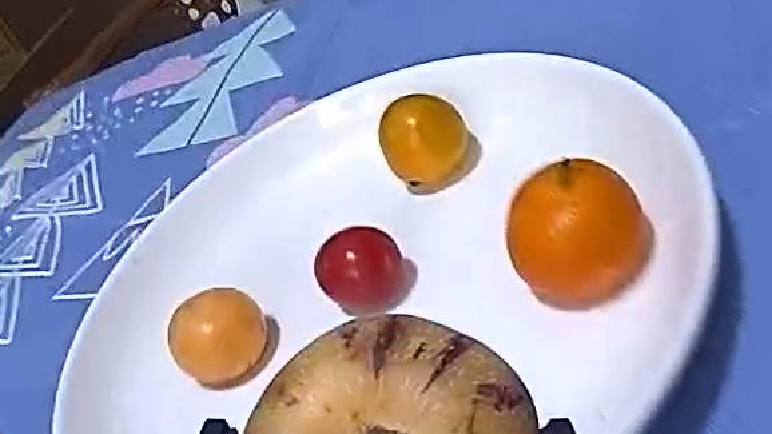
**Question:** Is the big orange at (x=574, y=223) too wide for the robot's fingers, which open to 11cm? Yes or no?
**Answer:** no

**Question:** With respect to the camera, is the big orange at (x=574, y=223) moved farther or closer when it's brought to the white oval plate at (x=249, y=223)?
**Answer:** farther

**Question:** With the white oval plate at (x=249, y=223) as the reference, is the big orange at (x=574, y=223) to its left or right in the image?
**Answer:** right

